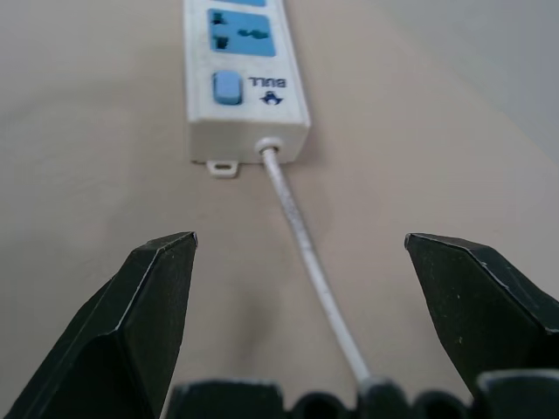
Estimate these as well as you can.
Can you tell if the spot at (286, 184) is closer to the camera than the spot at (241, 342)? Answer yes or no. Answer: no
How far back from the lens is the spot at (302, 121)? Answer: 165 millimeters
For this image, determine the depth of the spot at (230, 148). Answer: 171 millimeters
